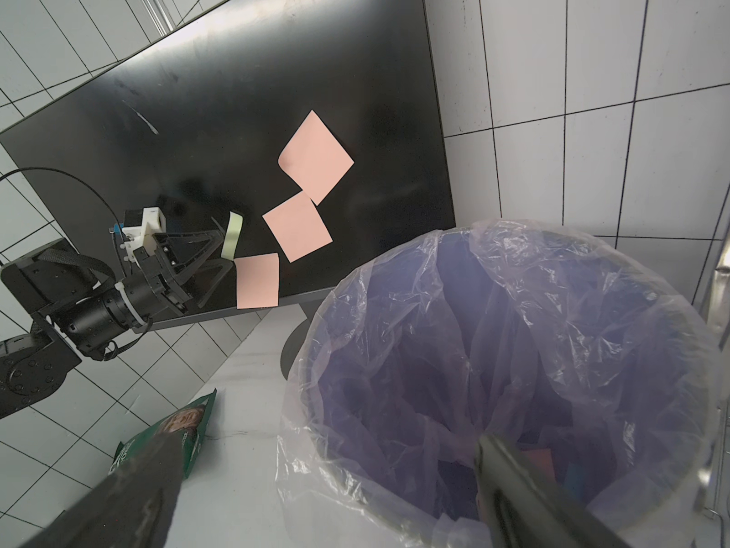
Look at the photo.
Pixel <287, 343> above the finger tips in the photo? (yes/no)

Yes

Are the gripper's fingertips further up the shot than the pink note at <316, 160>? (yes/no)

No

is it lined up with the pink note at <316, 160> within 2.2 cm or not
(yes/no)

No

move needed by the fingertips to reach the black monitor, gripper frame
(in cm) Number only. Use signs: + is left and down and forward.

[21.3, -6.3, 37.9]

